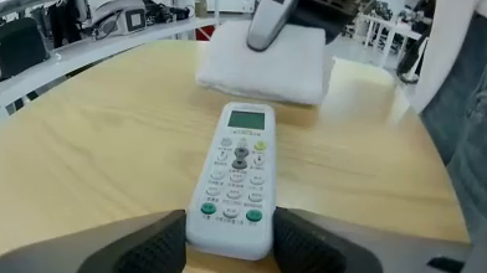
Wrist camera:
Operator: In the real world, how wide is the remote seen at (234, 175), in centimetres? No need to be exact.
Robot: 4 centimetres
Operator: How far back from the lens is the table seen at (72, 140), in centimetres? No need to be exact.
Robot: 17 centimetres
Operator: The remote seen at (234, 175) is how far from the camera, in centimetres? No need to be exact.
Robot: 11 centimetres
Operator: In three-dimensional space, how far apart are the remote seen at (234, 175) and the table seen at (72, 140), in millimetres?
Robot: 184 millimetres
